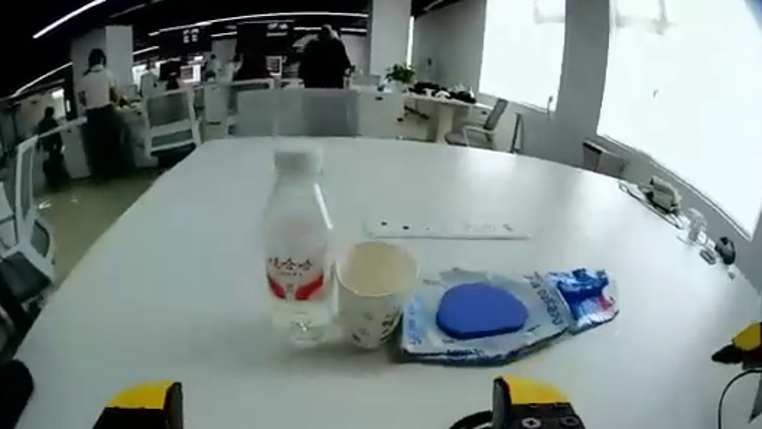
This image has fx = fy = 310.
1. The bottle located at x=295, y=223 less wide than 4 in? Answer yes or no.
yes
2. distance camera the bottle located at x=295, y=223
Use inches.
approx. 7.8 in
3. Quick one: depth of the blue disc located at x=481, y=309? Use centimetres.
approx. 29.3 cm
